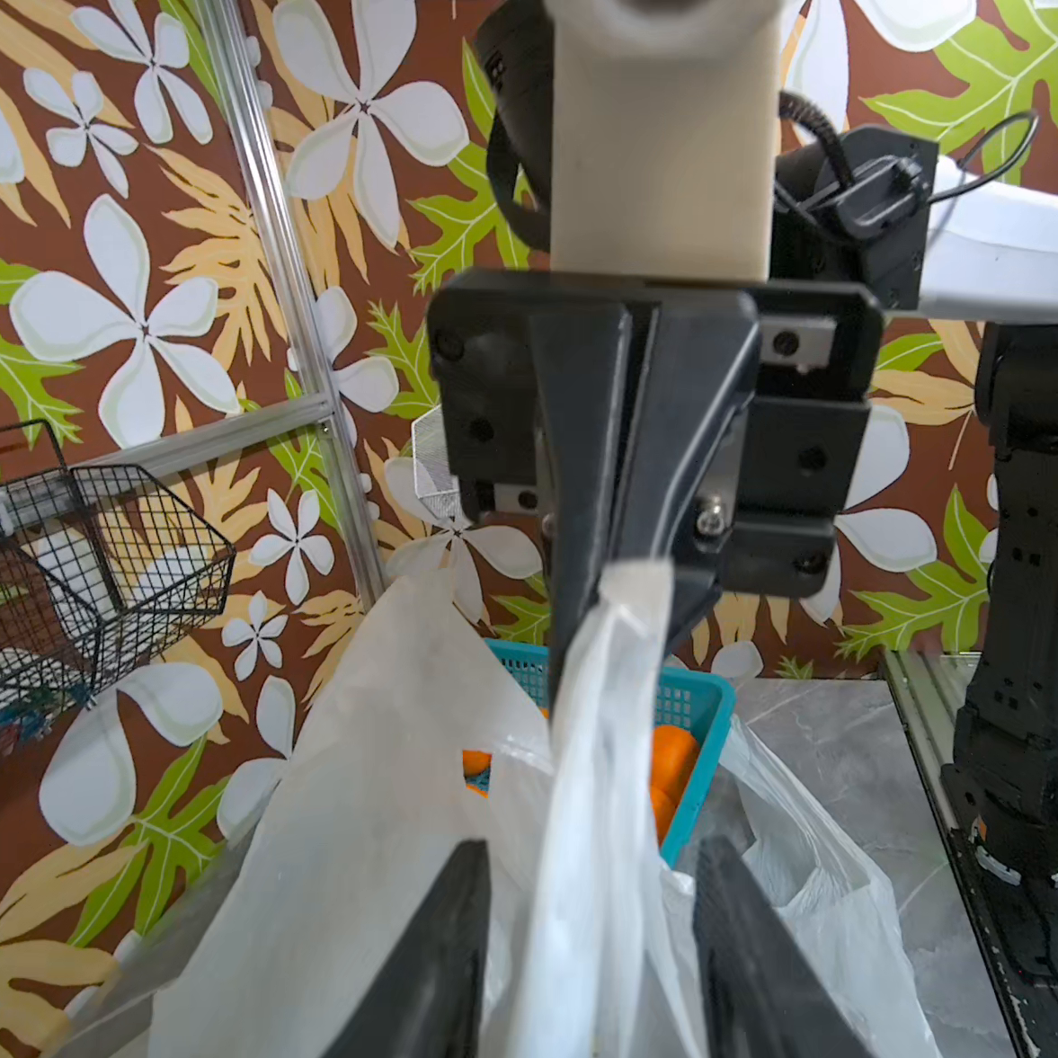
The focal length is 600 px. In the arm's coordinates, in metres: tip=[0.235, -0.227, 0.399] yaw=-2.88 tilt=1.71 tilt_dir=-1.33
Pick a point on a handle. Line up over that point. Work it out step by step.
Handle: at (598, 747)
Spot straight below the gripper: (589, 874)
Error right in the picture: about 0.005 m
Error up in the picture: about -0.010 m (as if seen from straight overhead; perspective puts the point's pixel above the landing spot)
Picture right, in the arm's axes = (cos(yaw), sin(yaw)) = (cos(-2.88), sin(-2.88)) = (-0.966, -0.259)
Picture up, in the arm's axes = (-sin(yaw), cos(yaw)) = (0.259, -0.966)
Move = error right * picture right + error up * picture up = 0.005 * (-0.966, -0.259) + (-0.010) * (0.259, -0.966) = (-0.007, 0.008) m
Target = tip + move = (0.235, -0.227) + (-0.007, 0.008) = (0.228, -0.219) m
Distance to move = sqrt((-0.007)^2 + 0.008^2) = 0.011 m
Already lined up (within 0.02 m)? 0.011 < 0.02, so yes
